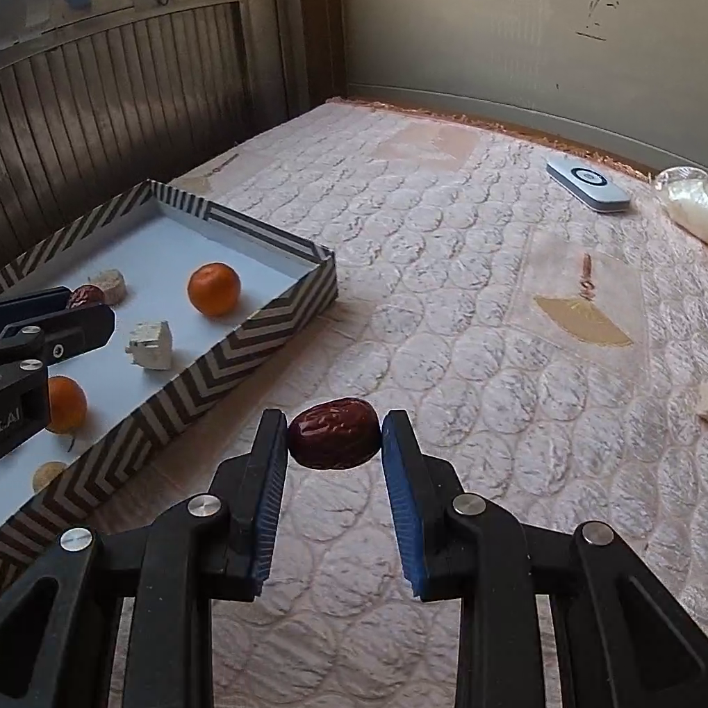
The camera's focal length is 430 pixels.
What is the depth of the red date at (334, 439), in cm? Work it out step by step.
True size ≈ 2.0 cm
Edge pixels: (327, 402), (340, 469)
Size in the image = √((340 − 327)² + (469 − 402)²) = 68 px
Distance from the camera = focal length × true size / size in the image = 430 × 2.0 / 68 = 12.6 cm
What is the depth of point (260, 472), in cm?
9.0
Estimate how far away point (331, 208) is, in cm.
36.7
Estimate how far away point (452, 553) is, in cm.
6.8
